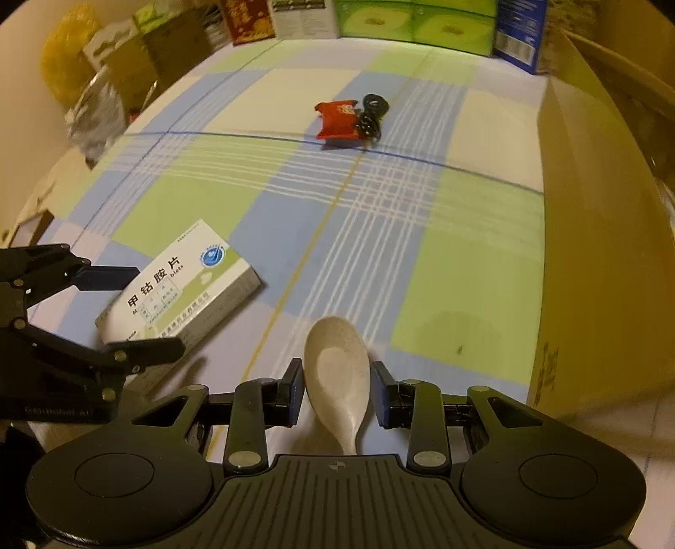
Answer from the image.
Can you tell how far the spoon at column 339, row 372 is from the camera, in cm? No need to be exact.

~14 centimetres.

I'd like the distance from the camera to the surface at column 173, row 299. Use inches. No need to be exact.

~7 inches.

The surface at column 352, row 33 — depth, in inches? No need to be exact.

~16 inches.

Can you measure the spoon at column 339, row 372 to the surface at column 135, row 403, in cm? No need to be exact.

~15 centimetres.

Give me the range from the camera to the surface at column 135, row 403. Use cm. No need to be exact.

~18 centimetres.

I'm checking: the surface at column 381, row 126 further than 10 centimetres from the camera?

Yes.

